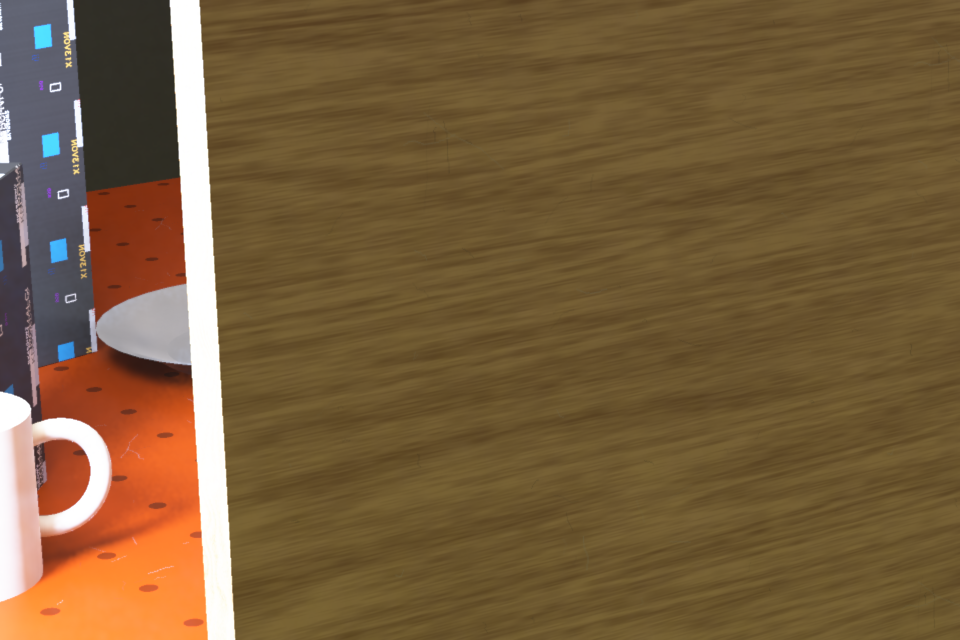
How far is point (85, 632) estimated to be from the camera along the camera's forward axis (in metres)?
1.16

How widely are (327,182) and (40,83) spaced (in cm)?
74.5

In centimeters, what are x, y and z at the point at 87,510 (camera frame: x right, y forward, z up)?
(-18.5, 123.1, -9.0)

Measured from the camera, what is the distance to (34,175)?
4.939 feet

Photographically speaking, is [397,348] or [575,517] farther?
[575,517]

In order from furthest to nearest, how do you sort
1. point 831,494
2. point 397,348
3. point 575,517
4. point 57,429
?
point 57,429, point 831,494, point 575,517, point 397,348

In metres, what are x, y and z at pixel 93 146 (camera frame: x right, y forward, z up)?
(-0.647, 4.368, 0.290)

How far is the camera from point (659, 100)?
843 millimetres

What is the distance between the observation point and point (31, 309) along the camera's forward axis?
4.319 ft

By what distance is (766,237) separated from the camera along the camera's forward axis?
88.0 cm

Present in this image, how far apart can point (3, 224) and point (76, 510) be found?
0.15 metres

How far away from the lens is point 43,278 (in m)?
1.52

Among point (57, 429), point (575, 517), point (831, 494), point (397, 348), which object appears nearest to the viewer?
point (397, 348)

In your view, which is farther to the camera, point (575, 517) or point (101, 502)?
point (101, 502)

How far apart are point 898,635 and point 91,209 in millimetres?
1060

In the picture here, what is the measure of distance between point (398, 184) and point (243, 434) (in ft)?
0.29

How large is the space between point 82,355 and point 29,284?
0.806 feet

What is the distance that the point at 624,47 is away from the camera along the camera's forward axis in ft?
2.73

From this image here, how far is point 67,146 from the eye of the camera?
1.52 metres

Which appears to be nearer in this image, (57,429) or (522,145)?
(522,145)

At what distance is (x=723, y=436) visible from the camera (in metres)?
0.89

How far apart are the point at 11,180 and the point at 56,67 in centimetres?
23.3

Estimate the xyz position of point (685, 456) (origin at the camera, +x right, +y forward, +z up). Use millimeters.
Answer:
(70, 884, -46)
